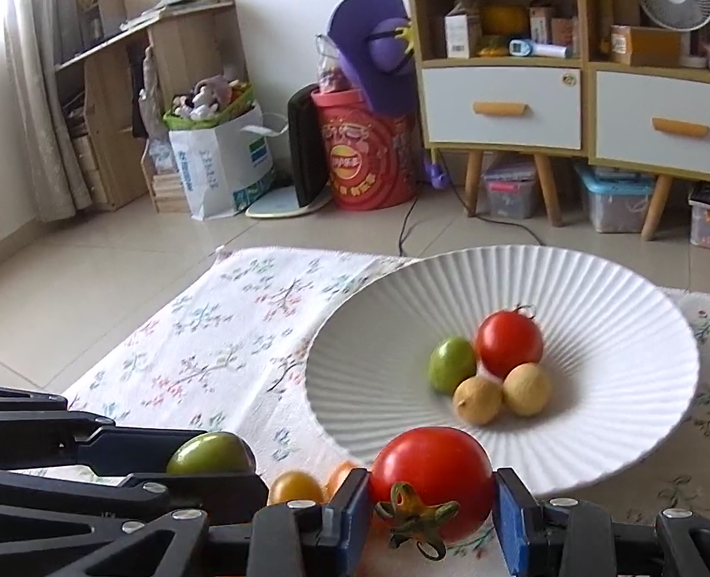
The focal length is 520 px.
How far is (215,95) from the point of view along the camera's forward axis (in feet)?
4.972

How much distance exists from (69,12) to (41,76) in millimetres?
412

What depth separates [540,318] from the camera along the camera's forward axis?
1.026ft

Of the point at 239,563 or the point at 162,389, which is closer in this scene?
the point at 239,563

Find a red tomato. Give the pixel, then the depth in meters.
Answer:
[432,475], 0.123 meters

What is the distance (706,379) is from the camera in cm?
26.2

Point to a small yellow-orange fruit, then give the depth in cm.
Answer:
[295, 486], 23.3 cm

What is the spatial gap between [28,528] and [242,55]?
187.0 cm

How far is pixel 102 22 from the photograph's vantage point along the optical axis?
197.5 centimetres

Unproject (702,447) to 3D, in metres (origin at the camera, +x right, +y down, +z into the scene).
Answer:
(0.181, 0.080, 0.221)

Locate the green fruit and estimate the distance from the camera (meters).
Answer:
(209, 451), 0.172 meters

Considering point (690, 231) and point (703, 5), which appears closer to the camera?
point (703, 5)

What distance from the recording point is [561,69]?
0.964m

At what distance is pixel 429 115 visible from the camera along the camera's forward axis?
1.174 metres

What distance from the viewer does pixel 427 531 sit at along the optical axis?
119 mm

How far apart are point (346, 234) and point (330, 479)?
1.128 metres

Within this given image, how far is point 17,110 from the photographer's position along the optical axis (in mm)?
1888

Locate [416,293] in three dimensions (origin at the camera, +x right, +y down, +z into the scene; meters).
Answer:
(0.040, 0.003, 0.342)

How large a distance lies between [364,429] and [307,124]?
125.6cm

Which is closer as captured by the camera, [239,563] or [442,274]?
[239,563]
